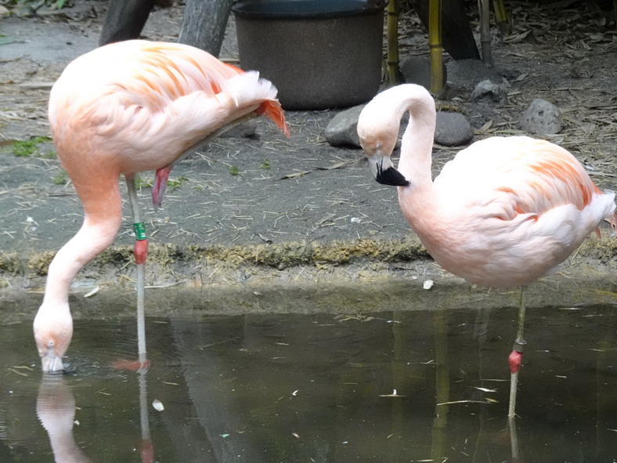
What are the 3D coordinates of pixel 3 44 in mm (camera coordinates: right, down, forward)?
(-2485, -1524, 7780)

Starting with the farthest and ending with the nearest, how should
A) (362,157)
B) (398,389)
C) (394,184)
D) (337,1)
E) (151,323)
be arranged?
(337,1)
(362,157)
(151,323)
(398,389)
(394,184)

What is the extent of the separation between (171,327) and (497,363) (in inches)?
52.9

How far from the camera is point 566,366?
355 cm

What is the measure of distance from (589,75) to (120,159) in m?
4.50

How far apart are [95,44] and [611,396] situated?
227 inches

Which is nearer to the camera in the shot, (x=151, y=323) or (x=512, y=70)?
(x=151, y=323)

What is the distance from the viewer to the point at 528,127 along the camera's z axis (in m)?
5.88

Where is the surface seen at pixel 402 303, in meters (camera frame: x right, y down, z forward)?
(0.41, 0.31, 4.14)

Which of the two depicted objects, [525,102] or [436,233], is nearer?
[436,233]

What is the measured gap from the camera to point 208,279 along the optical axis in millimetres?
4380

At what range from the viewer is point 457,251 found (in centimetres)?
302

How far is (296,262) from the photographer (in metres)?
4.44

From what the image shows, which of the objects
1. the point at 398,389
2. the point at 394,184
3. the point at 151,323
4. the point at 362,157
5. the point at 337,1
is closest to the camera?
the point at 394,184

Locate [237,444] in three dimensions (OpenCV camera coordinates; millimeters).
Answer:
(-225, 676, 3017)

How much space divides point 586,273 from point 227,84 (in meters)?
1.85

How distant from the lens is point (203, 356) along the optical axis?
3.69 metres

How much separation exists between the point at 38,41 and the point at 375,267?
467 centimetres

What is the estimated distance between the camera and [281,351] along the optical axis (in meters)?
3.69

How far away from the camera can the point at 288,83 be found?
20.4ft

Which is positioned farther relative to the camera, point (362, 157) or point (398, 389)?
point (362, 157)

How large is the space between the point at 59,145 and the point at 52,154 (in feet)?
6.72

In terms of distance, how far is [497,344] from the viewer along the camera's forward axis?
12.3 feet
